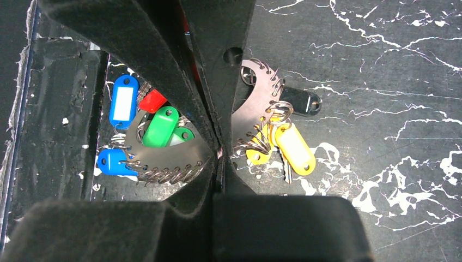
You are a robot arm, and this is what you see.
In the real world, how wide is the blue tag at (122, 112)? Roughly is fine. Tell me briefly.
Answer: Close to 20 mm.
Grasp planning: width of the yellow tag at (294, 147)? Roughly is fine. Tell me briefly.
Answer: It measures about 22 mm.
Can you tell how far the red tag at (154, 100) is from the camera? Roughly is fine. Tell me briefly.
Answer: Around 196 mm.
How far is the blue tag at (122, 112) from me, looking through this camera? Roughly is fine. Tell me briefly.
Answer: About 205 mm from the camera.
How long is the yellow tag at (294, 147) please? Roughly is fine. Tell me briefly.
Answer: Approximately 49 mm.
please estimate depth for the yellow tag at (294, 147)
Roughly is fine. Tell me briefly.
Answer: I'd say 204 mm.
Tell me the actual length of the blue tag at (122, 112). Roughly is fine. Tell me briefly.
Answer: Probably 48 mm.
